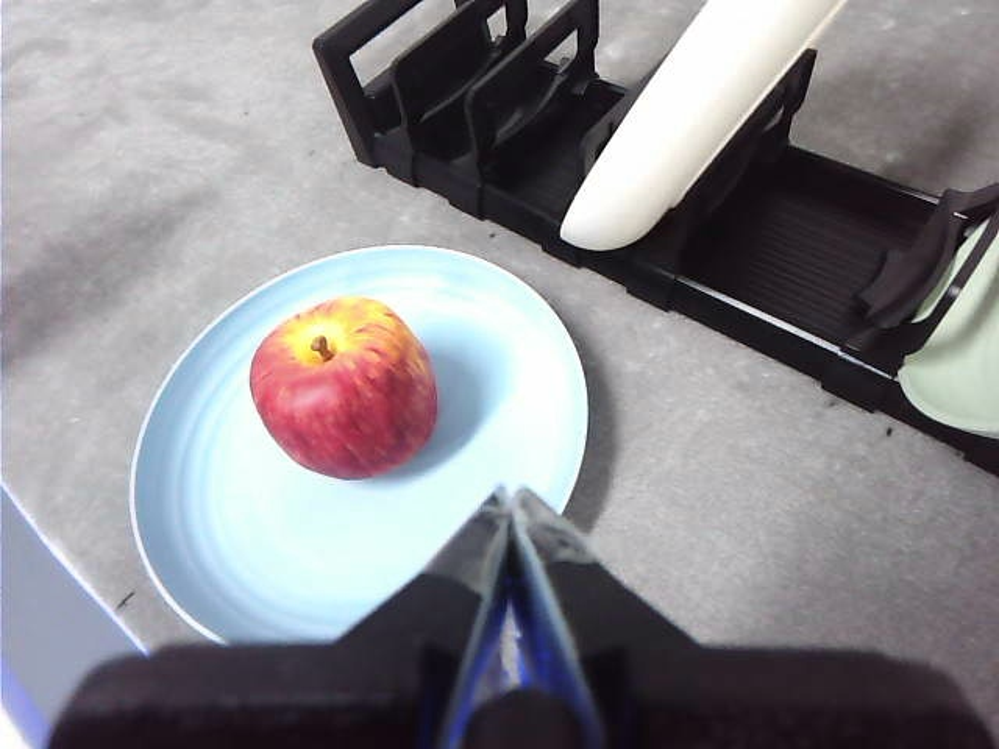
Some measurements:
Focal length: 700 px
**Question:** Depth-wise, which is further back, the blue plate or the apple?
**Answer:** The blue plate.

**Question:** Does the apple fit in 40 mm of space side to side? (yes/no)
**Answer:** No.

